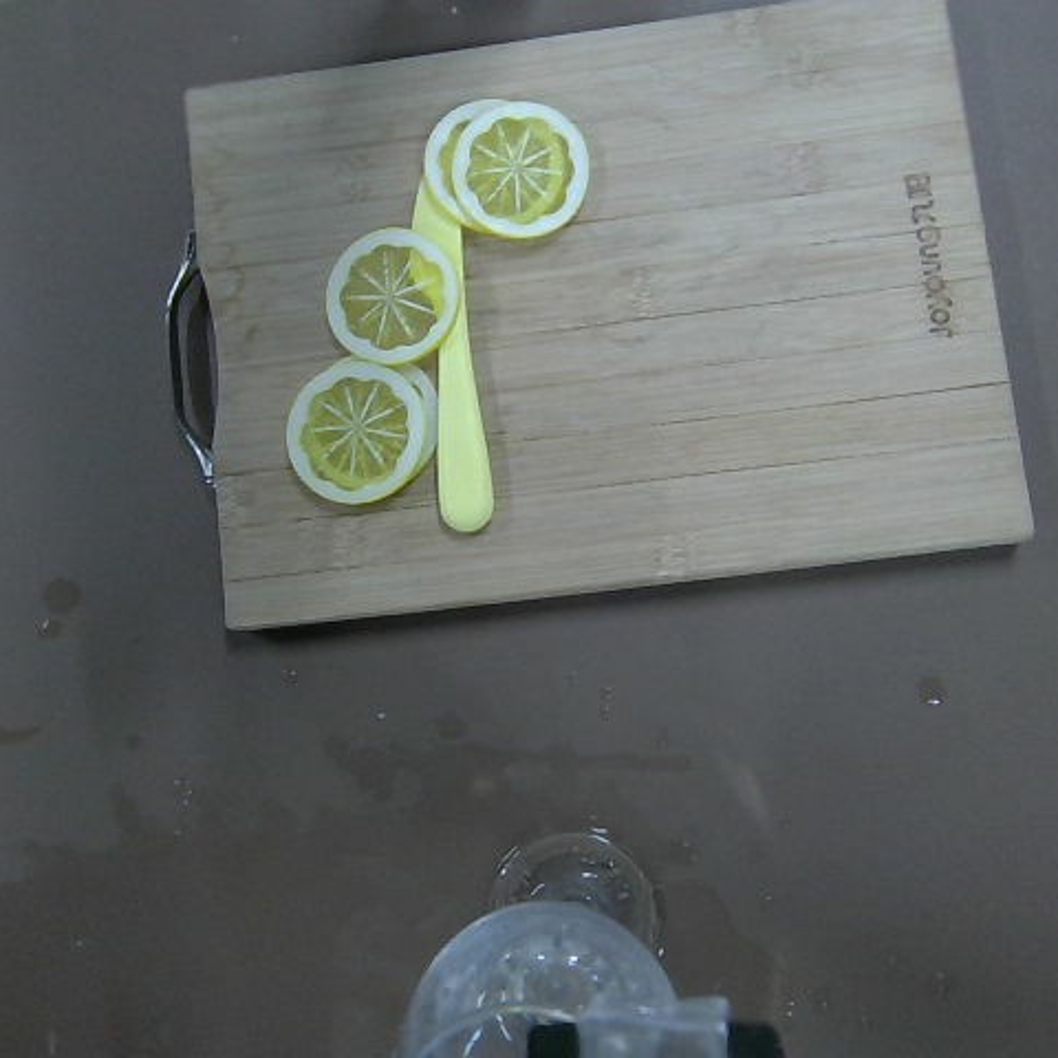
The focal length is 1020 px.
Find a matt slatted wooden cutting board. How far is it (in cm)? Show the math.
Pixel: (739, 395)
Edge pixels: (219, 352), (988, 263)
Apparent size = sqrt((988 - 219)^2 + (352 - 263)^2) = 774 px
Actual size: about 32.1 cm
Distance = focal length * actual size / apparent size = 1020 * 32.1 / 774 = 42.3 cm
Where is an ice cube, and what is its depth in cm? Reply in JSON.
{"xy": [624, 1023], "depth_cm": 16.3}
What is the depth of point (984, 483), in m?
0.406
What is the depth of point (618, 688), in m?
0.424
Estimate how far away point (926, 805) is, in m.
0.411
